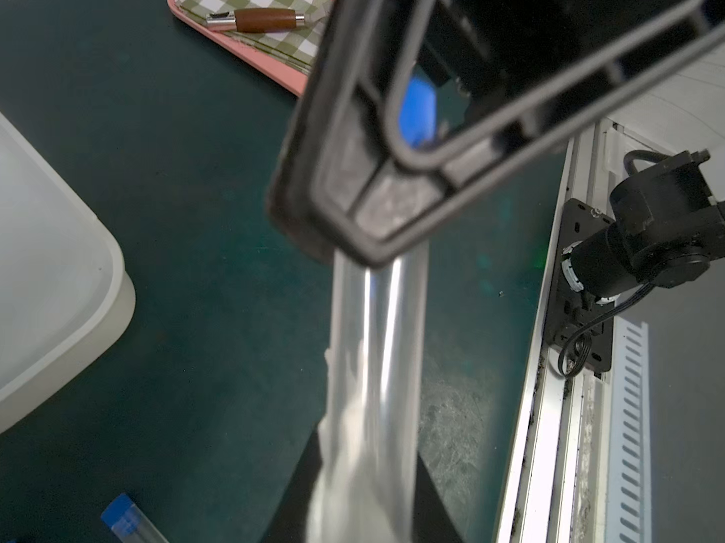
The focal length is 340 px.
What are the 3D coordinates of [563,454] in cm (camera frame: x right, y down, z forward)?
(18.0, 15.3, 31.4)

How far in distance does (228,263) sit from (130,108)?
0.206 m

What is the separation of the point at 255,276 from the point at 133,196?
0.139 m

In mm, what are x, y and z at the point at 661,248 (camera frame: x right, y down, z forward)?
(243, -18, 275)

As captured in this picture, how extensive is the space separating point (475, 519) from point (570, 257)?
0.264 m

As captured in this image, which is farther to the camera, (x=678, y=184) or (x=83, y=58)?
(x=83, y=58)

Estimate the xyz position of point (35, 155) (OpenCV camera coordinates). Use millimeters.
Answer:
(-240, -80, 240)

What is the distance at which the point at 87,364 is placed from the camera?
248 mm

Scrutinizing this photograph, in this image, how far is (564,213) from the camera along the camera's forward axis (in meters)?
0.424

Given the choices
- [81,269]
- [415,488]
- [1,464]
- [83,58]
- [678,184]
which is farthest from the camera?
[83,58]

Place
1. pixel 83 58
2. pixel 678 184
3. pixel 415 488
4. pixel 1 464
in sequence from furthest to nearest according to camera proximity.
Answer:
1. pixel 83 58
2. pixel 678 184
3. pixel 1 464
4. pixel 415 488

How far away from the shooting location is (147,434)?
25.0 centimetres

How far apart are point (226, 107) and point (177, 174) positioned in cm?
10.3

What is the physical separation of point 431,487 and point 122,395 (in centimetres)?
27.0

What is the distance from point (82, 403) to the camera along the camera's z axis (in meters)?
0.248

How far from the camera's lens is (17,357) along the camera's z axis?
24.8 centimetres

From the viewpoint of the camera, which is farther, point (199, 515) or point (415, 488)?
point (199, 515)

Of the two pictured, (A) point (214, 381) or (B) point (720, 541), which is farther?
(B) point (720, 541)

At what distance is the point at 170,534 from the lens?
233mm

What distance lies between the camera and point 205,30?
0.400 m

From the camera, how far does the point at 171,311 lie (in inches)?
11.20

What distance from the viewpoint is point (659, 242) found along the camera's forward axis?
10.61 inches

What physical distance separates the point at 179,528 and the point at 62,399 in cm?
12.1
